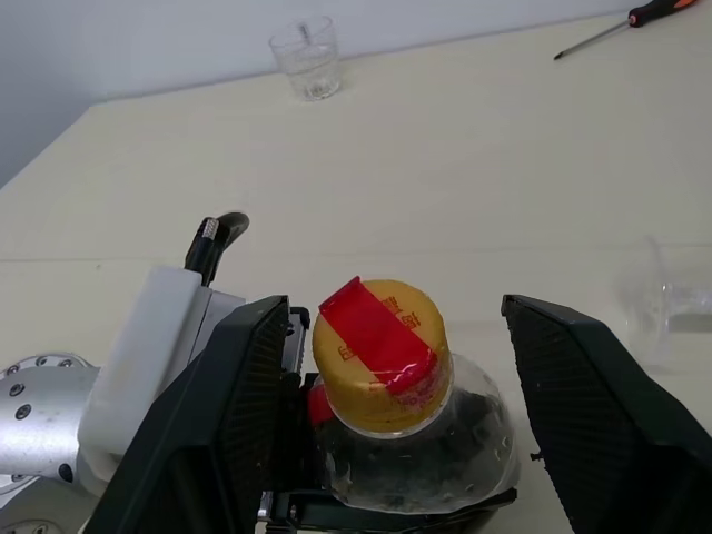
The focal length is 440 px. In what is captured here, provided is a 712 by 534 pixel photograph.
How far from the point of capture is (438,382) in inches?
3.67

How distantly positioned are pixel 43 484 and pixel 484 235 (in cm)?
29.4

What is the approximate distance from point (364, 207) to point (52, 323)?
0.301 metres

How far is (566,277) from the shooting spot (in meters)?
0.289

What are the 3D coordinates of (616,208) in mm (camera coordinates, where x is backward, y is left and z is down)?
(-319, -195, -43)

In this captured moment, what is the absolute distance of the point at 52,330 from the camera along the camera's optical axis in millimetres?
388

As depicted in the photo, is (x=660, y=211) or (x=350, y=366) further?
(x=660, y=211)

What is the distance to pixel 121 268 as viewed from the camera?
1.402ft

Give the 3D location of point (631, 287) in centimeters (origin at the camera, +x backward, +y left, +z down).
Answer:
(-27.0, -17.4, 1.2)

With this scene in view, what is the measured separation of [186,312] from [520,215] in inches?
11.37

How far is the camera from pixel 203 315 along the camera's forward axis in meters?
0.121

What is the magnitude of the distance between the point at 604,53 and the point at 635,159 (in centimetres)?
18.8

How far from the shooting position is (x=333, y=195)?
16.45 inches

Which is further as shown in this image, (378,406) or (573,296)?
(573,296)

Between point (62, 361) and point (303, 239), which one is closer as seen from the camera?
point (62, 361)

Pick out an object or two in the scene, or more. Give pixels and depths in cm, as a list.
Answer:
- yellow-and-red cap (381, 350): 9.0 cm
- bottle (406, 427): 9.8 cm

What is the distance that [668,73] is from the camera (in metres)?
0.411

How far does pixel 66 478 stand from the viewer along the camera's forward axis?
0.484ft
